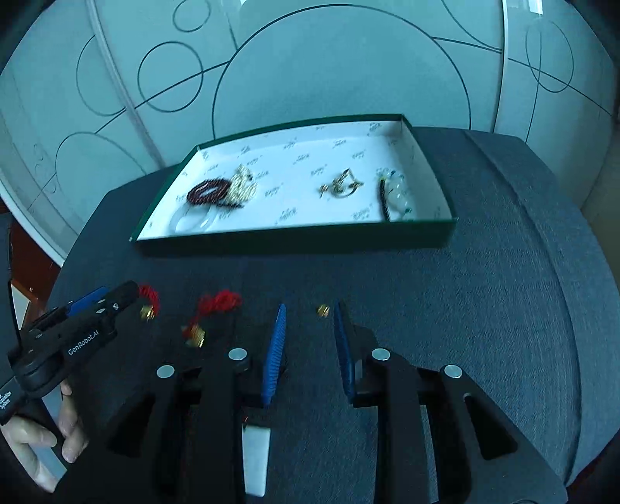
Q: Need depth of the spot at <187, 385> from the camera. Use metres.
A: Around 0.063 metres.
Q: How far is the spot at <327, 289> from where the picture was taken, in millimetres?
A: I'd say 183 millimetres.
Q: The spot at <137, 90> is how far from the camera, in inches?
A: Roughly 11.6 inches from the viewpoint.
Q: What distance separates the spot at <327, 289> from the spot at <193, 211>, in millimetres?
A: About 207 millimetres apart.
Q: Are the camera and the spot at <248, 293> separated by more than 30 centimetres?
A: nope
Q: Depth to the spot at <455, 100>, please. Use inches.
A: About 12.0 inches.
